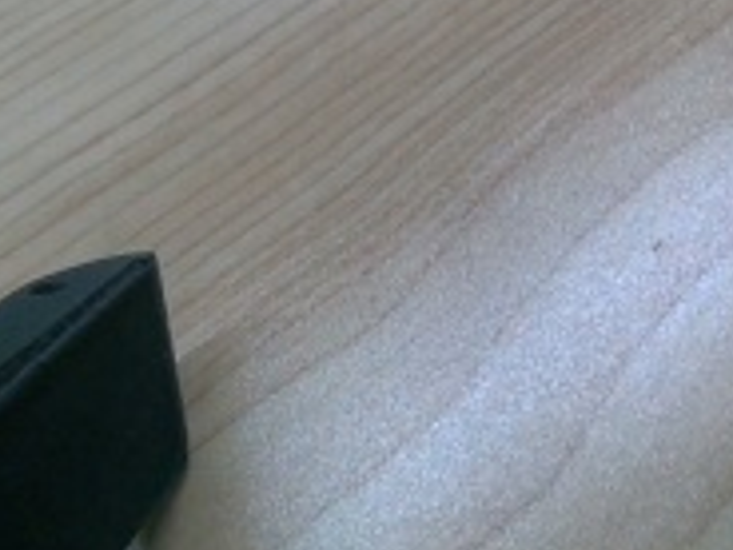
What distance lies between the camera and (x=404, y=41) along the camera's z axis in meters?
0.122

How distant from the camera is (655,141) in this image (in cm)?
10.8

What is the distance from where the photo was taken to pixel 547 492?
0.093 m

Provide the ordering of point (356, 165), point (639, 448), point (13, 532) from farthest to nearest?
point (356, 165)
point (639, 448)
point (13, 532)

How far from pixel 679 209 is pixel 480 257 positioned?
1.02 inches

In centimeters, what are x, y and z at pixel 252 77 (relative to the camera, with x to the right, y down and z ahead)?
(-1.4, -2.6, 12.3)

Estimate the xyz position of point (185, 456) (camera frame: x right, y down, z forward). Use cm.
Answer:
(-1.9, 2.0, 10.2)

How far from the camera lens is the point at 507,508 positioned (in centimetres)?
9.3

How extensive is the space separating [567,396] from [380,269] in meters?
0.028

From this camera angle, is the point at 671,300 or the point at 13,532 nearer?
the point at 13,532

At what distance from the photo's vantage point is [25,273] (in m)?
0.116

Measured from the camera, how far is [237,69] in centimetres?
12.4

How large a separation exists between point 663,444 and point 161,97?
0.262ft

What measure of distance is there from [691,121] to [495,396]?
45 mm

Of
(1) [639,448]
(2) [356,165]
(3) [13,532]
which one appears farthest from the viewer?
(2) [356,165]

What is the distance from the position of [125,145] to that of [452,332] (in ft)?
0.166

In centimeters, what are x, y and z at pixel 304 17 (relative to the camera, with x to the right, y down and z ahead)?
(-0.8, -3.6, 12.6)

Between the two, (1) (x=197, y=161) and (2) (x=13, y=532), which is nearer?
(2) (x=13, y=532)

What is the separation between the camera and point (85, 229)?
0.117 metres

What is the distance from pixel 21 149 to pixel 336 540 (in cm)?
6.7

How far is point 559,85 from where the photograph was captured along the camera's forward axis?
0.114 metres

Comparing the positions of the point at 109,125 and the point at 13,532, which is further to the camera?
the point at 109,125

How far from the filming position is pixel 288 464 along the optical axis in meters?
0.100
